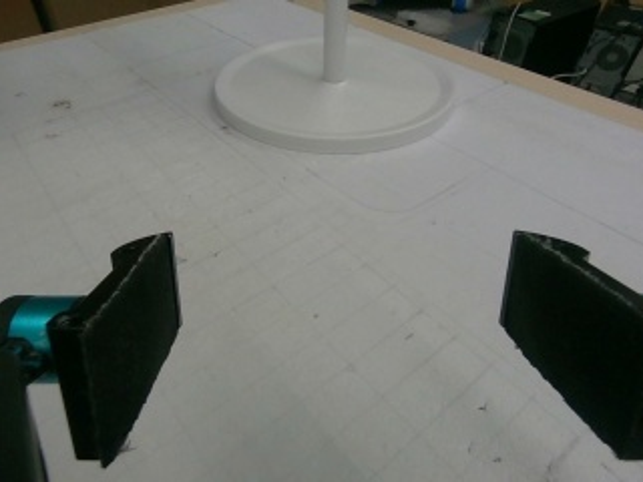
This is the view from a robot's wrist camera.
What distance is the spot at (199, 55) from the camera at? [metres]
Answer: 0.452
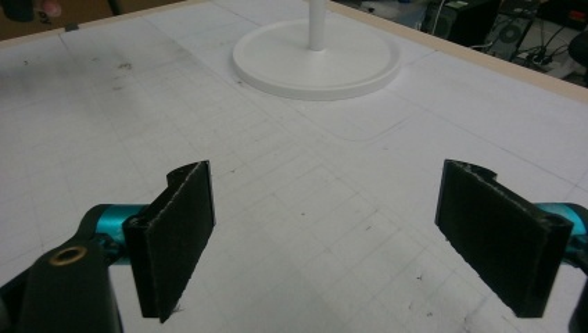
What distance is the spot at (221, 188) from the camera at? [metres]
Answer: 0.225
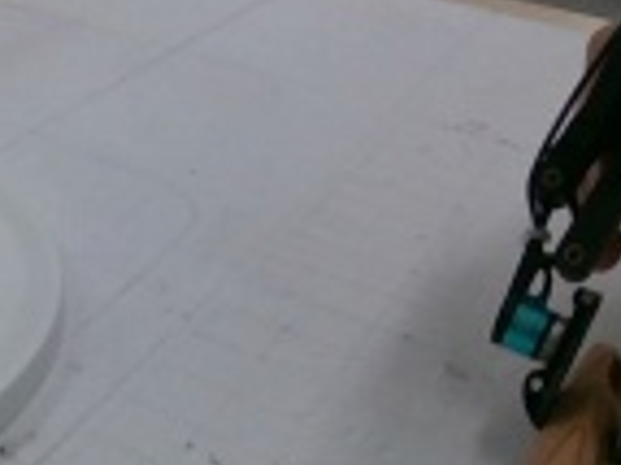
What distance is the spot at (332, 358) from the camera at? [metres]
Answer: 0.311
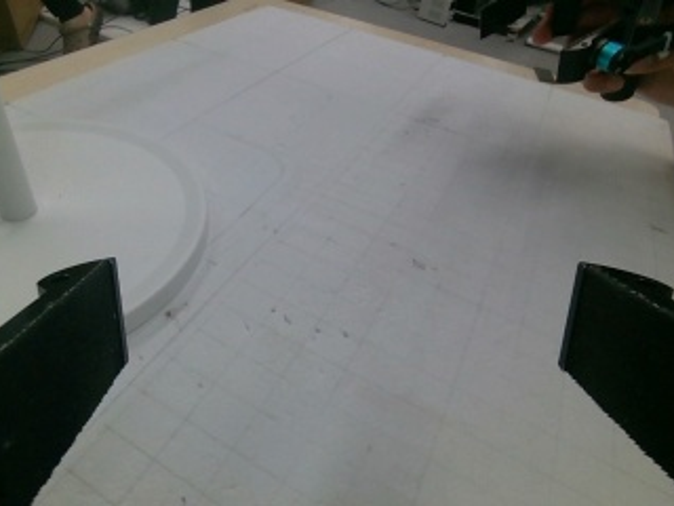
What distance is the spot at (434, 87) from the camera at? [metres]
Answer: 0.497
